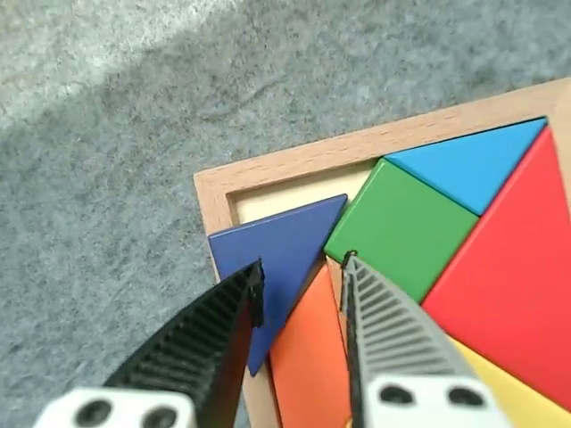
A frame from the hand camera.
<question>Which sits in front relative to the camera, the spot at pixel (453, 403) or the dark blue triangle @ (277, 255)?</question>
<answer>the spot at pixel (453, 403)</answer>
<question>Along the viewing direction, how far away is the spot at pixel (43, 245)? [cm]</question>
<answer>15.9 centimeters</answer>
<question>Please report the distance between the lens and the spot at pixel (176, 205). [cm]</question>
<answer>15.0 centimeters</answer>
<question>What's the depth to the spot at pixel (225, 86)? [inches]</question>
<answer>5.7 inches</answer>
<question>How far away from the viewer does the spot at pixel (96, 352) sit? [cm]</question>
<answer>15.7 centimeters</answer>
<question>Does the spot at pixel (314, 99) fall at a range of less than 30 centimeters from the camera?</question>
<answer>yes</answer>
